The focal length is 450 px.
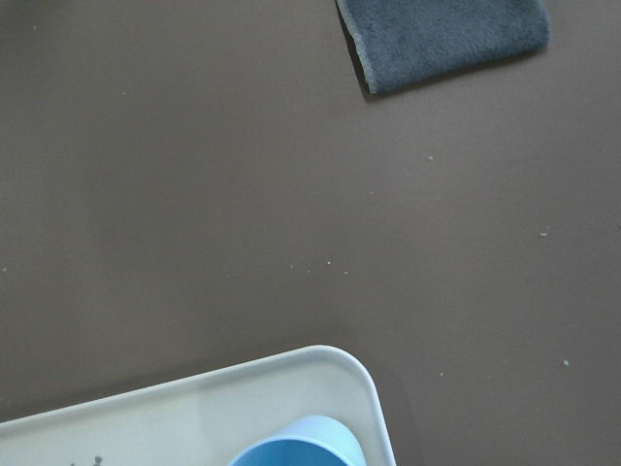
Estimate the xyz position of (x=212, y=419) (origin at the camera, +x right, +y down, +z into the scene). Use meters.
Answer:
(-0.064, 0.121, 0.289)

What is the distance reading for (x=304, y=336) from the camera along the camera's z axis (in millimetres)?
289

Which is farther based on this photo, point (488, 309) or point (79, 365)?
point (79, 365)

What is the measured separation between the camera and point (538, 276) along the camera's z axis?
0.27 metres

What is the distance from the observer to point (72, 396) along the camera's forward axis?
30.7 centimetres

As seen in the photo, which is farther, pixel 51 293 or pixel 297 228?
pixel 51 293

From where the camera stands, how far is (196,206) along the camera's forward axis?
1.032ft

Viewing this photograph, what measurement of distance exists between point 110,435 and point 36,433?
0.06 meters

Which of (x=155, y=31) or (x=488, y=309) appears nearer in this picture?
(x=488, y=309)

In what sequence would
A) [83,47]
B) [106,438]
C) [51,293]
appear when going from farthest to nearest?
[83,47] → [51,293] → [106,438]

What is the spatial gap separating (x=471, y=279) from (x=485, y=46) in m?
0.15

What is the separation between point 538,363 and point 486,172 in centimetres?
12.0

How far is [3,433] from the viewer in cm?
30.7

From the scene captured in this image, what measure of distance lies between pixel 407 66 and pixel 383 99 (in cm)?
2.6

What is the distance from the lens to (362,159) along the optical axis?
0.30 metres

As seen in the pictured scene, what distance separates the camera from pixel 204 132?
322 millimetres

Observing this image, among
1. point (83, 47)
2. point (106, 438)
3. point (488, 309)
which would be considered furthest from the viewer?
point (83, 47)

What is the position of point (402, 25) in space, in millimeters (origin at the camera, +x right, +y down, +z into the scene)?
(61, -138, 301)

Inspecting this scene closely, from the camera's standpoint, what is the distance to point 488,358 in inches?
10.65

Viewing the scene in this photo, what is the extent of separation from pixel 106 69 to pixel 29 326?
0.651ft

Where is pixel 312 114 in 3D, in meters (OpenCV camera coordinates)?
(0.001, -0.082, 0.311)

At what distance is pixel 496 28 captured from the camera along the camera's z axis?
0.29 meters

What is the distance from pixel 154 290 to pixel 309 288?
108 mm
